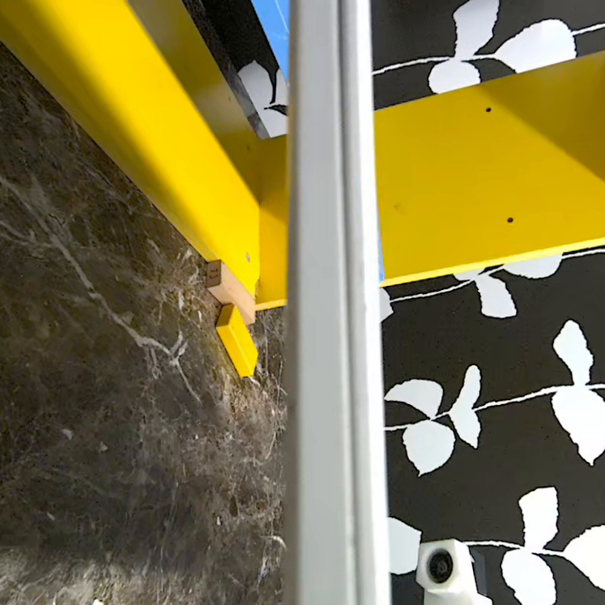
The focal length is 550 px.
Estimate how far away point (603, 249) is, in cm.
86.7
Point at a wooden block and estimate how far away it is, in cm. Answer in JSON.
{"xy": [234, 334], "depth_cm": 48.6}
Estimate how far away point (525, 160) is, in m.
0.539
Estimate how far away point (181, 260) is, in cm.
43.6
